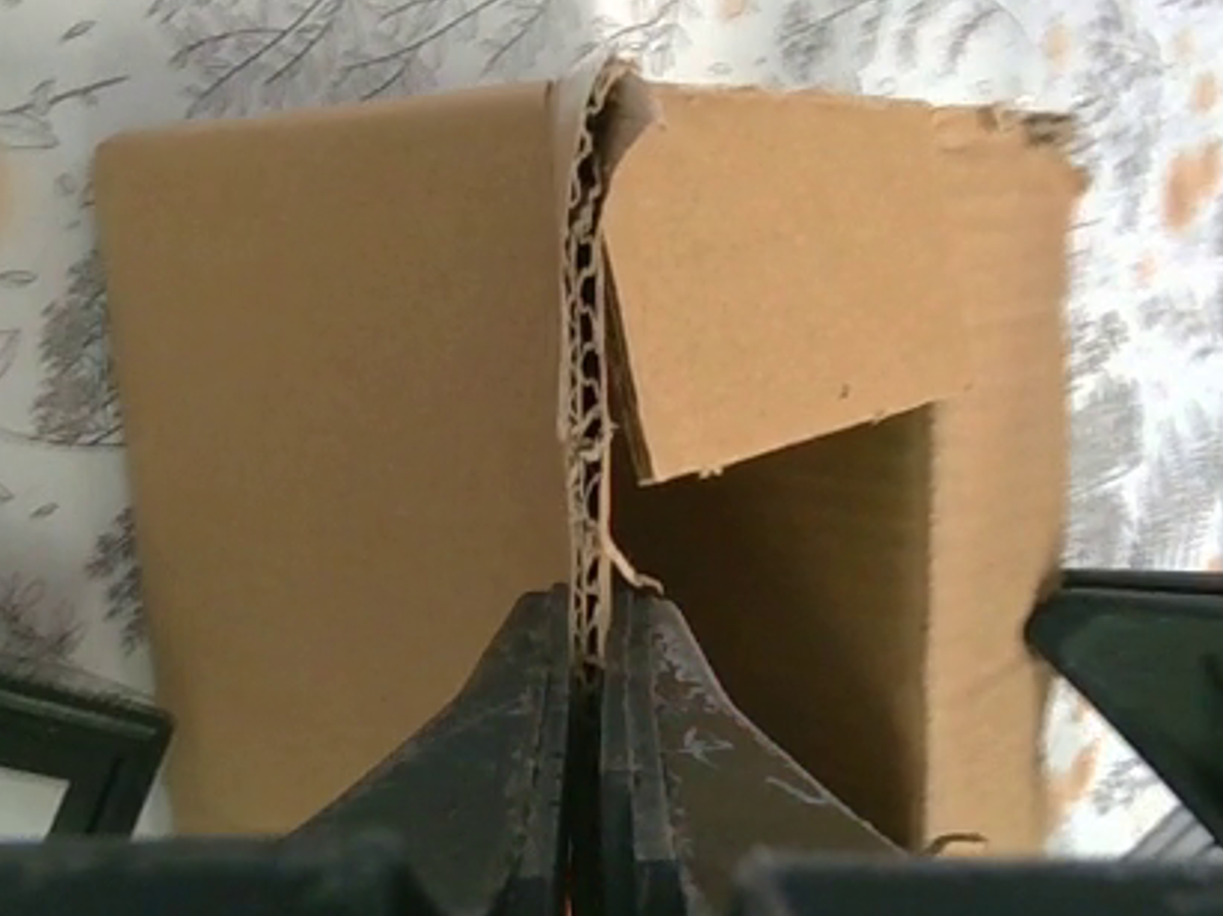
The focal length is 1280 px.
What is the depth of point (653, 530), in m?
0.278
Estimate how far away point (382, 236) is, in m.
0.179
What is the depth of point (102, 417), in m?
0.237
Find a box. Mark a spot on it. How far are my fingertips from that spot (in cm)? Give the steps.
Where the fingertips would meet: at (605, 627), depth: about 14.9 cm
Box: at (578, 331), depth: about 14.1 cm
Forward = object depth - fingertip depth = 14.1 - 14.9 = -0.8 cm
Right of the fingertips: about -0.3 cm
Down from the fingertips: about -3.3 cm
Straight-line distance = sqrt(forward^2 + right^2 + down^2) = sqrt((-0.8)^2 + (-0.3)^2 + (-3.3)^2) = 3.4 cm
